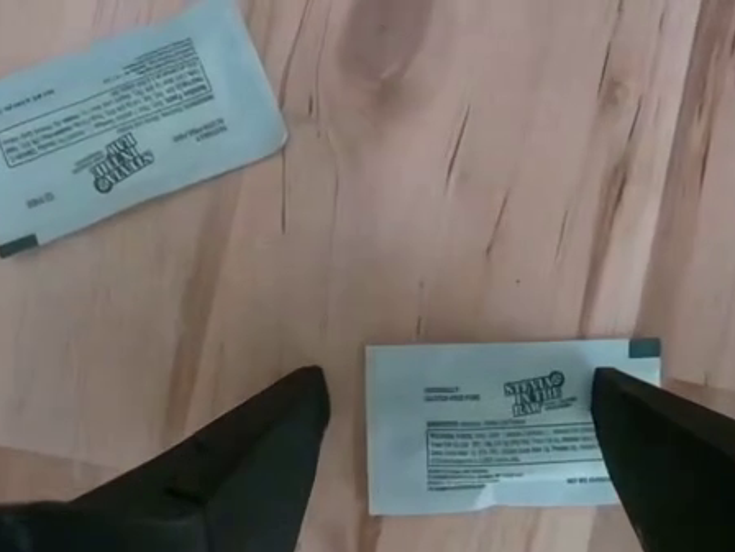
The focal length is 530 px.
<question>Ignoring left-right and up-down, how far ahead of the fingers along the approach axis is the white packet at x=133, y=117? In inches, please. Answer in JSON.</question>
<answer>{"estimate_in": 0.5}</answer>
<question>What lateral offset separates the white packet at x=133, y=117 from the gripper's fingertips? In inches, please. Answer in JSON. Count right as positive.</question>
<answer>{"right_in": -2.6}</answer>
